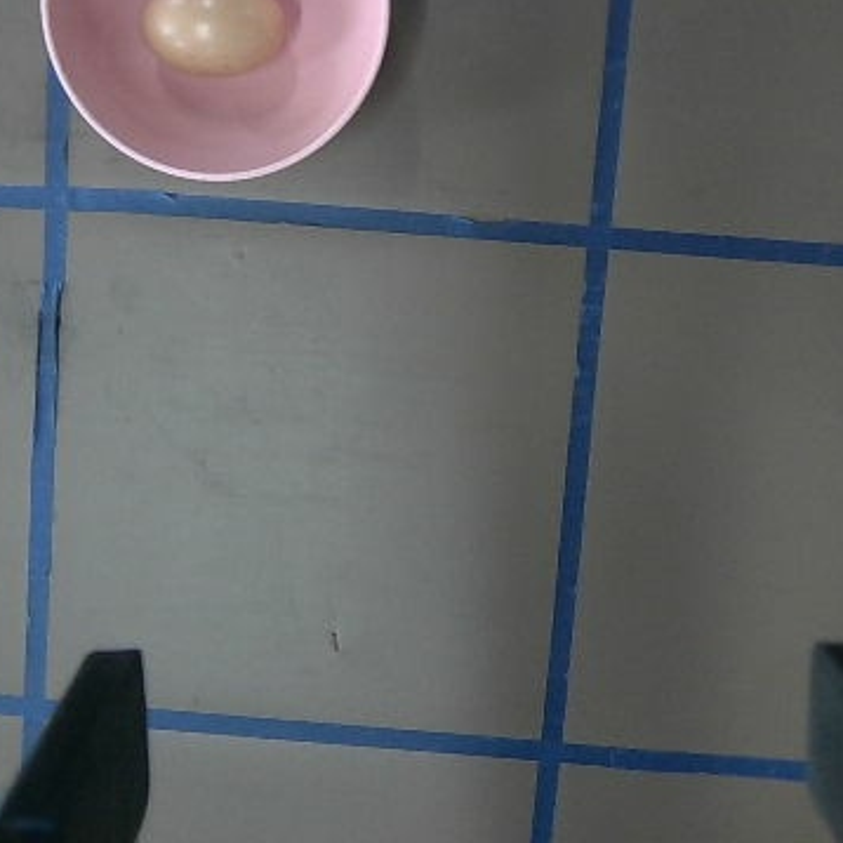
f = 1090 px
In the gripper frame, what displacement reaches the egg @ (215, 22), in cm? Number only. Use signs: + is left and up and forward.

+8.1, +13.2, +29.4

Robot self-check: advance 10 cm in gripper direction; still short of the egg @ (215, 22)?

Yes.

